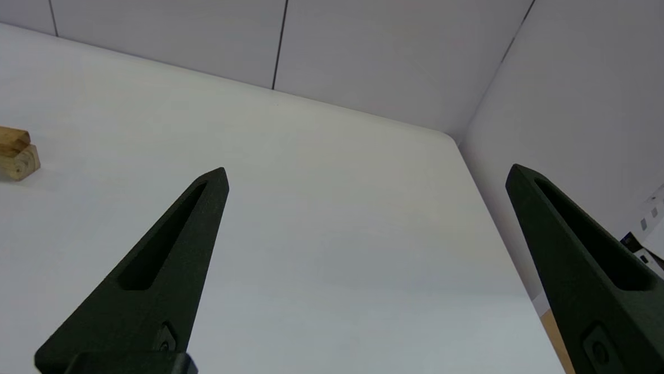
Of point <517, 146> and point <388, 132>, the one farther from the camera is point <388, 132>.
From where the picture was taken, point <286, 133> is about 55.2 cm away.
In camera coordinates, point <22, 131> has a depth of 34.1 cm.
